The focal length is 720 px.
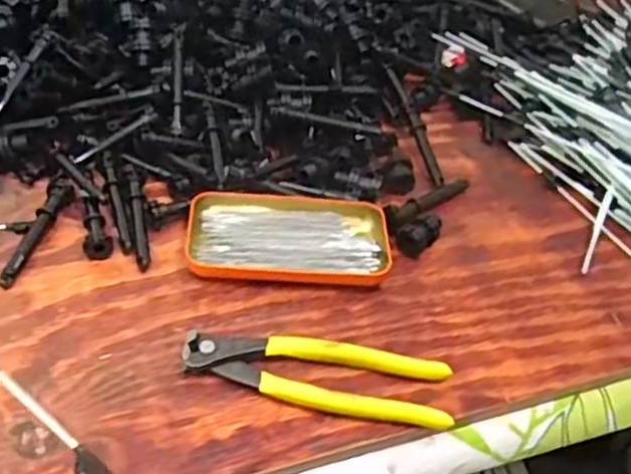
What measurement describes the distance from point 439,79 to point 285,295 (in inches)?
11.88

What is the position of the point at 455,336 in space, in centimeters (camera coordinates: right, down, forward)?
(9.6, 6.8, 49.6)

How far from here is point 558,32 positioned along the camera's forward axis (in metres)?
0.78

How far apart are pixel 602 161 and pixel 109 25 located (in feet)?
1.43

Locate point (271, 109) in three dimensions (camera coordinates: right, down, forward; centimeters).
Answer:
(-3.7, -10.5, 59.4)

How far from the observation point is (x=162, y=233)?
1.715ft

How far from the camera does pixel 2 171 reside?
543mm

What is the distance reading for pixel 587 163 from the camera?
616mm

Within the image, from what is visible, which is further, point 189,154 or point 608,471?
point 608,471

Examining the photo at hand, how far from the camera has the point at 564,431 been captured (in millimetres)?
484

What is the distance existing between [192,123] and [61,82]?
4.27 inches

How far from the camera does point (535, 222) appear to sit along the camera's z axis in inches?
23.14

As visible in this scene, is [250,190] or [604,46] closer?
[250,190]

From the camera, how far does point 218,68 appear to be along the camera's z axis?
0.61 m

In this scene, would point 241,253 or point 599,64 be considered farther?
point 599,64

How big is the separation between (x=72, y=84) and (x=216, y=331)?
0.25 metres

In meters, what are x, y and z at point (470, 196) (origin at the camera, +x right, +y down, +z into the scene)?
(0.130, -0.034, 0.606)

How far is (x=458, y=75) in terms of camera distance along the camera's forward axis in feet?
2.29

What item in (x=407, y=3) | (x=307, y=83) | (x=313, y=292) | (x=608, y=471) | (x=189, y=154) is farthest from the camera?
(x=608, y=471)

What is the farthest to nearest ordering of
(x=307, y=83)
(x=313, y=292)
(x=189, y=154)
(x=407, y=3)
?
1. (x=407, y=3)
2. (x=307, y=83)
3. (x=189, y=154)
4. (x=313, y=292)

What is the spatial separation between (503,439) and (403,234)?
0.16 metres

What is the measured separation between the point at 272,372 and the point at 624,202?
1.081ft

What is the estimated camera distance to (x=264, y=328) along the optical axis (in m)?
0.48
